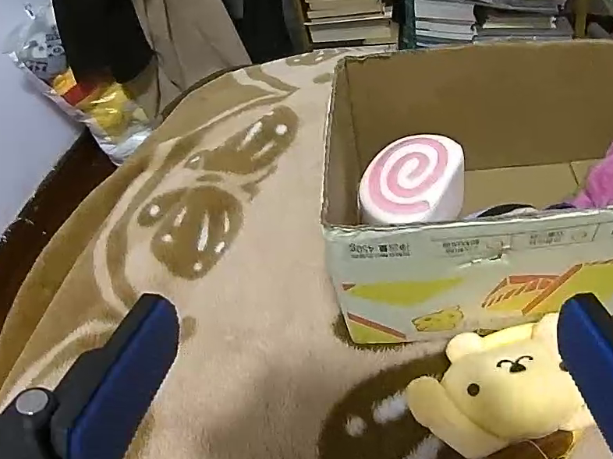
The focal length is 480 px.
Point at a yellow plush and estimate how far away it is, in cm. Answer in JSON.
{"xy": [502, 391], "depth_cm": 20.7}
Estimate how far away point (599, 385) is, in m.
0.08
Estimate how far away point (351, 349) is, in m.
0.27
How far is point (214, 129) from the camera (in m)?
0.48
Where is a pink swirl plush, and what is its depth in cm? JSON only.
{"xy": [412, 180], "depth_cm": 28.6}
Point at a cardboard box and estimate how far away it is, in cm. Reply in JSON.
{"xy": [533, 117], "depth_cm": 33.1}
